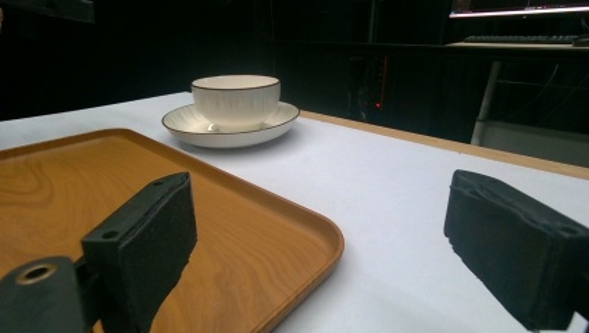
Which is closest to the camera between point (553, 190) and point (228, 310)? Return JSON.
Answer: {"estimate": "point (228, 310)"}
In this picture, how far from the camera is point (579, 185)? Answer in centimeters. Return JSON.
Answer: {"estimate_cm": 27.0}
Out of point (521, 255) and point (43, 161), which one is the farther away? Return JSON.
Answer: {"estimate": "point (43, 161)"}
Which sits in front relative to the camera, point (353, 147) or point (399, 221)? Return JSON.
Answer: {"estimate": "point (399, 221)"}
